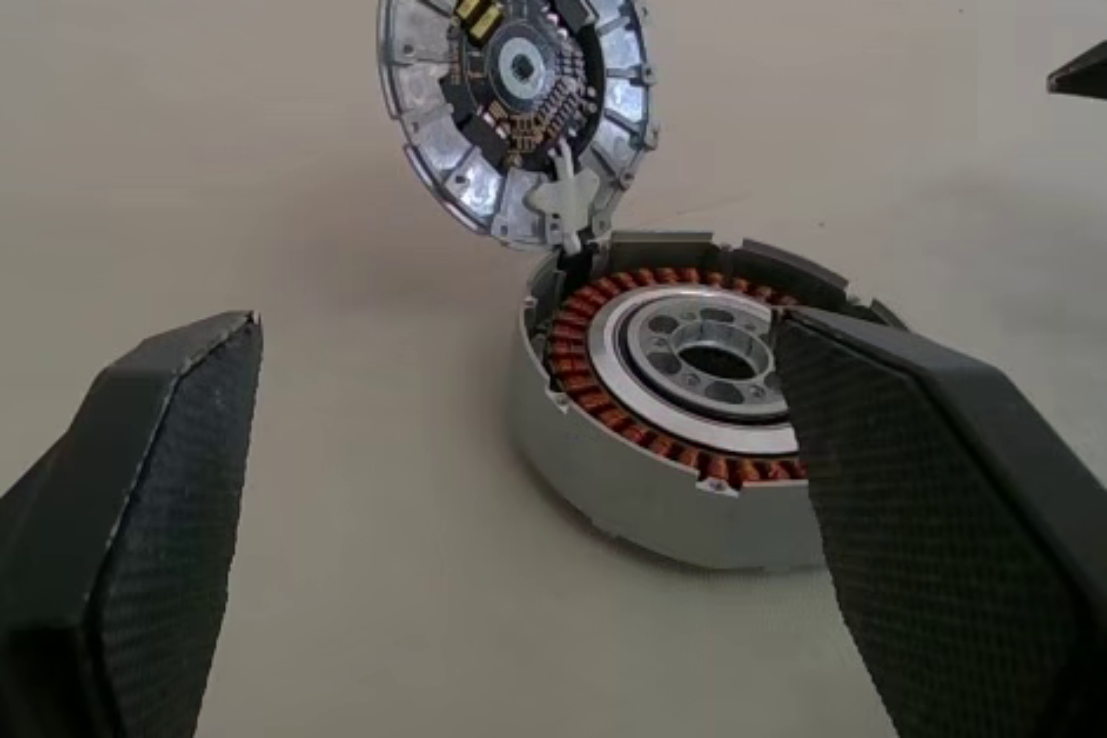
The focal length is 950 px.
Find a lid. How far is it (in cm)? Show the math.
Pixel: (515, 71)
Opposite edges: (379, 65), (649, 65)
Size in the image = 649 - 379 = 270 px
True size: about 7.4 cm
Depth = focal length * true size / size in the image = 950 * 7.4 / 270 = 26.0 cm
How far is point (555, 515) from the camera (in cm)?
21.4
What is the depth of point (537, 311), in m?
0.238
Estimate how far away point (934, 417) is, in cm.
7.3
